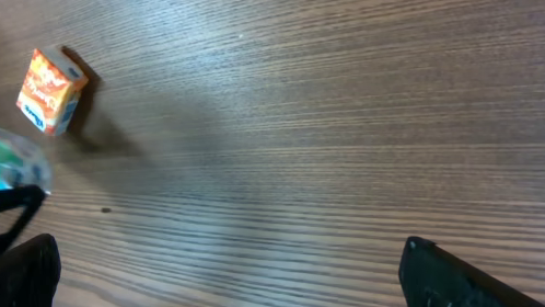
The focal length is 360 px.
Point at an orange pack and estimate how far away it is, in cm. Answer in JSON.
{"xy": [56, 79], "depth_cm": 31.7}
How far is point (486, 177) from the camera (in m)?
0.211
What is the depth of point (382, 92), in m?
0.227
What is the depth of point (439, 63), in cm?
20.9
